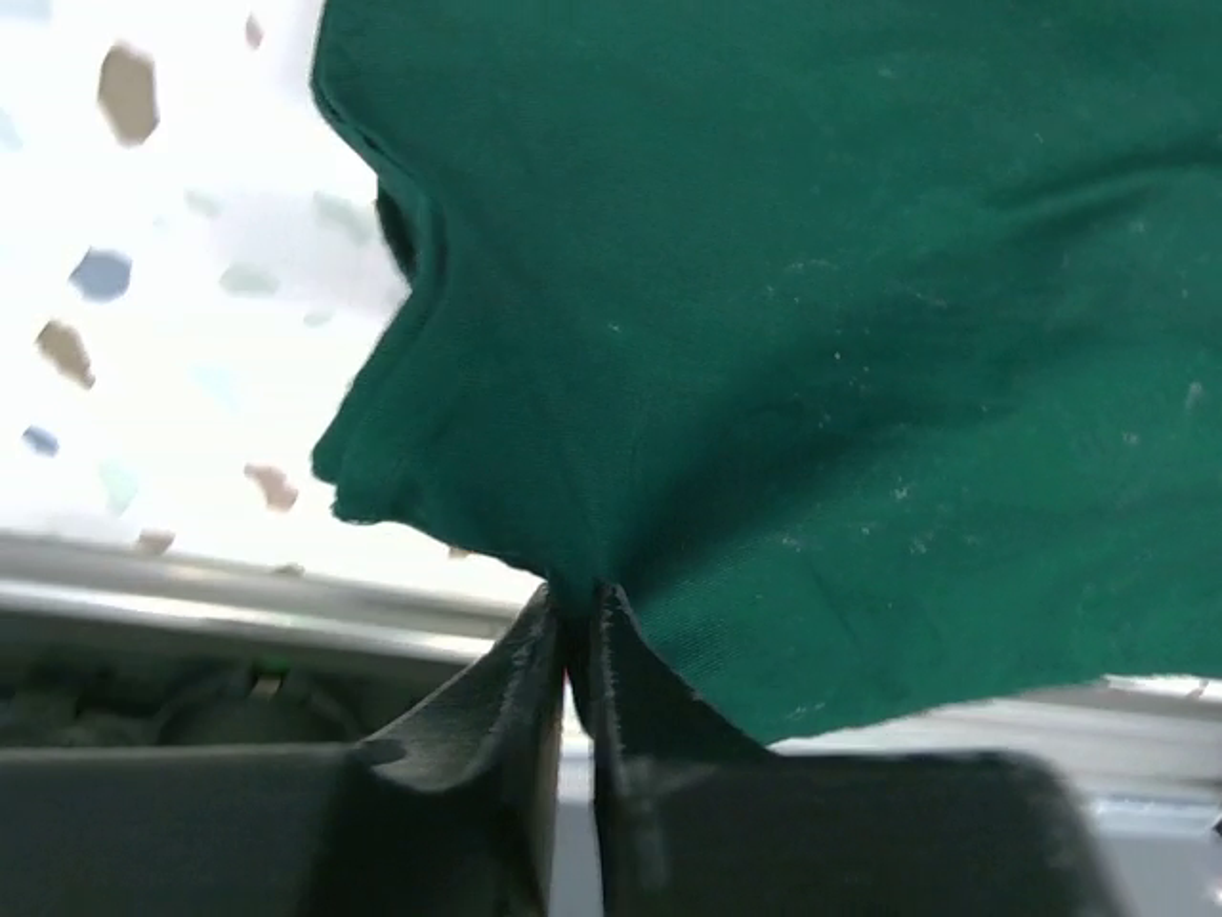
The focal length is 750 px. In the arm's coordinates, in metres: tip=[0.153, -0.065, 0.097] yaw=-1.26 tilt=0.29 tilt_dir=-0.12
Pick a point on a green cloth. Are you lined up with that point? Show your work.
Green cloth: pixel (808, 329)
Where the gripper would land: (559, 414)
Offset right in the image ≈ 0.072 m
Offset up in the image ≈ 0.019 m
Image right, in the arm's axes = (cos(yaw), sin(yaw)) = (cos(-1.26), sin(-1.26)) = (0.306, -0.952)
Image up, in the arm's axes = (-sin(yaw), cos(yaw)) = (0.952, 0.306)
Move = offset right · image right + offset up · image up = 0.072 · (0.306, -0.952) + 0.019 · (0.952, 0.306) = (0.040, -0.063) m
Target = tip + move = (0.153, -0.065) + (0.040, -0.063) = (0.193, -0.128) m
Distance to move = √(0.040² + (-0.063)²) = 0.075 m
Lined up (within 0.02 m)? 0.075 ≥ 0.02, so no
